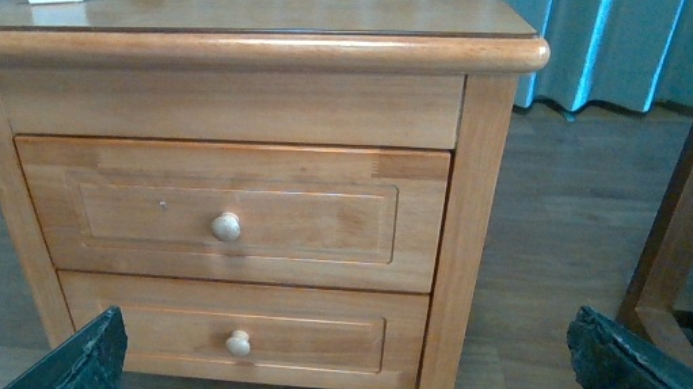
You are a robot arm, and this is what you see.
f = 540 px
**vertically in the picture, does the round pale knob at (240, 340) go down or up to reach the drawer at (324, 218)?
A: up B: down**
A: up

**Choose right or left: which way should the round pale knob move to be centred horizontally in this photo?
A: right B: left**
A: right

